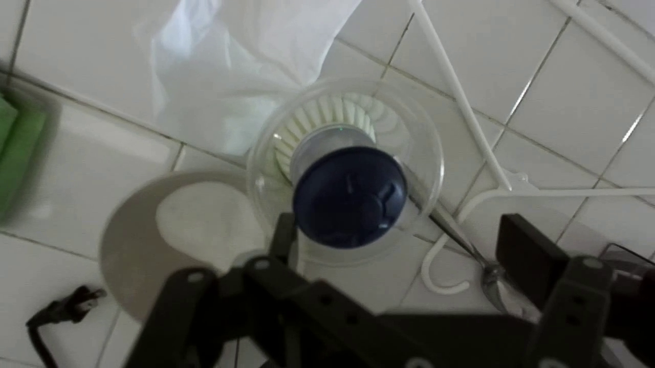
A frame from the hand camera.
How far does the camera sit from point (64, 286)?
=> 289 millimetres
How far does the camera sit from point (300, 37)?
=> 238 millimetres
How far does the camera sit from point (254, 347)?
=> 284 millimetres
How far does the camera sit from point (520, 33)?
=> 278 millimetres
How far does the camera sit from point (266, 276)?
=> 110 millimetres
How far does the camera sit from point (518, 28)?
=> 277 millimetres
